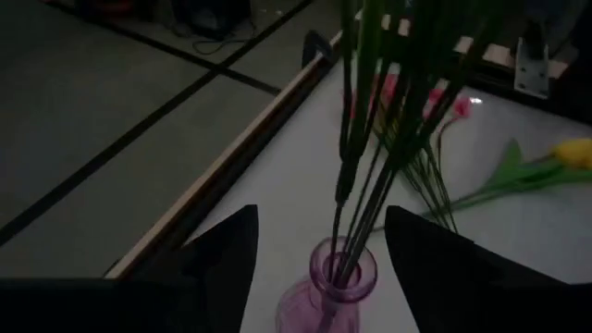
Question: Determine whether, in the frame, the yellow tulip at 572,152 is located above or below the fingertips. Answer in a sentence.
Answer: The yellow tulip at 572,152 appears above the fingertips in the frame.

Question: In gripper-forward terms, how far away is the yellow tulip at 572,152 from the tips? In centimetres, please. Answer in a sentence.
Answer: In the pointing direction, the distance still to close between the jaws and the yellow tulip at 572,152 is 25.7 cm.

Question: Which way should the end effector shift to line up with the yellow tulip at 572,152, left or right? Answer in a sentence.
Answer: To grasp the yellow tulip at 572,152, the jaws have to slide right.

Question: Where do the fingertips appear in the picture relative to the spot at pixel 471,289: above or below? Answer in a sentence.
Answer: The fingertips appear above the spot at pixel 471,289 in the picture.

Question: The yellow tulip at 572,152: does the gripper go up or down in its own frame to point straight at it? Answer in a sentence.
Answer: To aim directly at the yellow tulip at 572,152, the end effector must shift, in its own frame, down.

